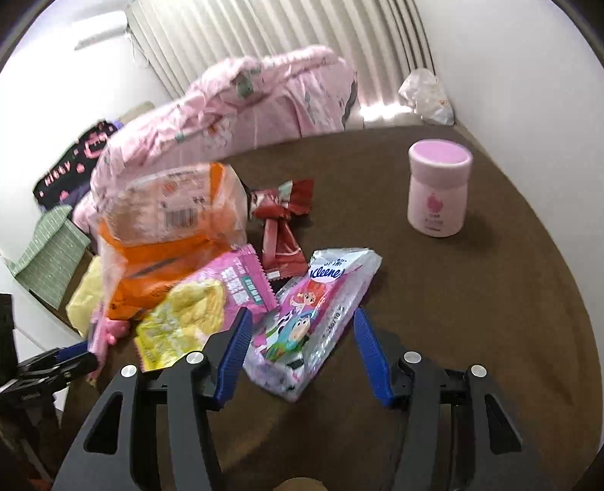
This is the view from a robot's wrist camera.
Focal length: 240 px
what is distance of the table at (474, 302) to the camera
0.124 meters
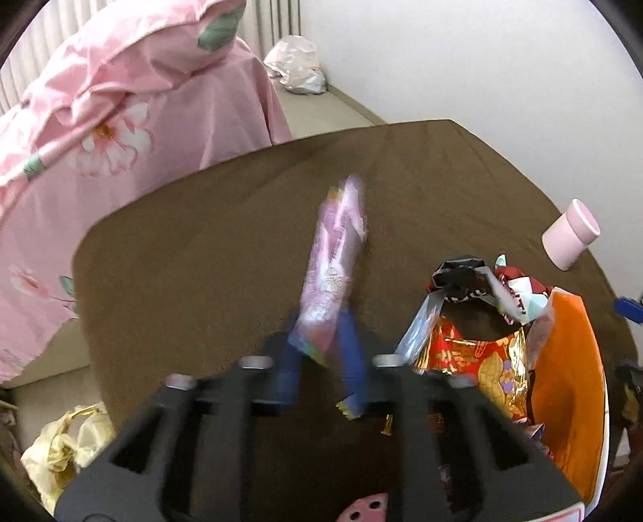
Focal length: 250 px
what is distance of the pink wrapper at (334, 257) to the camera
0.122 meters
